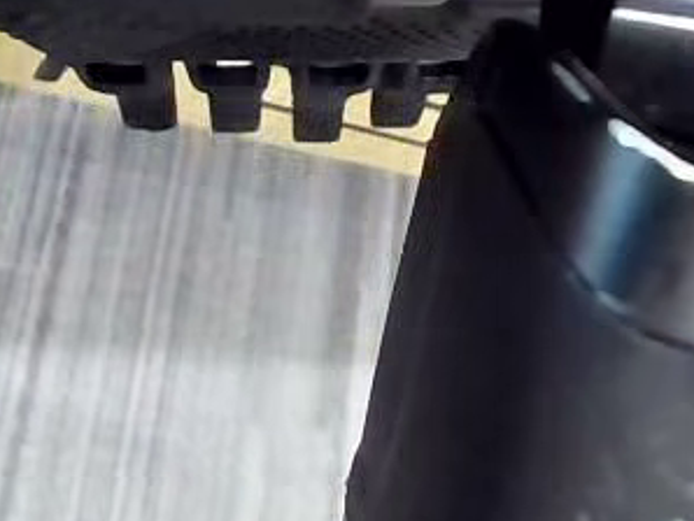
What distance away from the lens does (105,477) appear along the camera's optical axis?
0.662 meters

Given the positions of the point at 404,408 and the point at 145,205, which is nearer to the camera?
the point at 404,408

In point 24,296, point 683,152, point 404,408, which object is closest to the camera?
point 683,152

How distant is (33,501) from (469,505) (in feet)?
2.187

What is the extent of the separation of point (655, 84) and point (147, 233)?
65.0 centimetres

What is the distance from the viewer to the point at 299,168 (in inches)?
29.73

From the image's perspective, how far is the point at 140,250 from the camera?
66.9 centimetres

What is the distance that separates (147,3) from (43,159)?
0.618 meters

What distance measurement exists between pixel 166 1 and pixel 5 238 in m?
0.616

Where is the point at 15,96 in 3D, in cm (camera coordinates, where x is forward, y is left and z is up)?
(60.0, 30.5, 15.0)

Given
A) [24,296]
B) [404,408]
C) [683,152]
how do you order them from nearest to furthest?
[683,152] → [404,408] → [24,296]

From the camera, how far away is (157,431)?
0.686 metres

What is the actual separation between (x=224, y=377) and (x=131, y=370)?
0.098 metres

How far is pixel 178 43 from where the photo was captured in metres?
0.077

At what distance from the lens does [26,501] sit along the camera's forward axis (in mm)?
625

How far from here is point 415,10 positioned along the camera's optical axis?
0.221ft

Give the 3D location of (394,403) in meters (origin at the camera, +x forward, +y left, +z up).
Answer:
(0.075, -0.005, -0.015)

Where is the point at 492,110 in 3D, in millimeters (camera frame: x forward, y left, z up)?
(61, -13, 13)

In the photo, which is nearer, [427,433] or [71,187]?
[427,433]

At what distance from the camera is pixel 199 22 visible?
0.068m

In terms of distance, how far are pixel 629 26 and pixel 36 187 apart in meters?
0.639

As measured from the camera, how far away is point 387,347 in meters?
0.082

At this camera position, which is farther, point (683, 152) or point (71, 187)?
point (71, 187)
